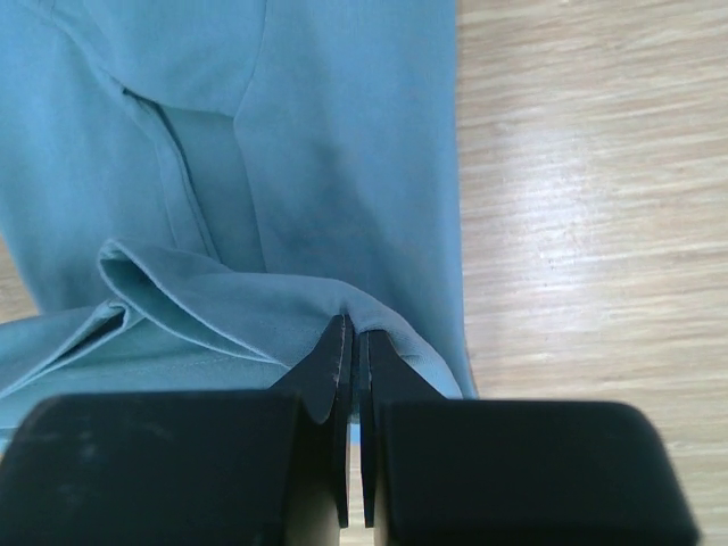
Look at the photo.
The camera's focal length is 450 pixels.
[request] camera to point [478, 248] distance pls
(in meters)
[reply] approximately 0.237 meters
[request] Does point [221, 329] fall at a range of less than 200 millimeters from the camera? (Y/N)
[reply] Y
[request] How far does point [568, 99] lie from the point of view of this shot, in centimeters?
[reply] approximately 20.9 centimeters
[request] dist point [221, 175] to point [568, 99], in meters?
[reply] approximately 0.177 meters
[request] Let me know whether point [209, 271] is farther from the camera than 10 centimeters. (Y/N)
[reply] Y
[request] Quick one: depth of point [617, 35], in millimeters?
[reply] approximately 198 millimeters
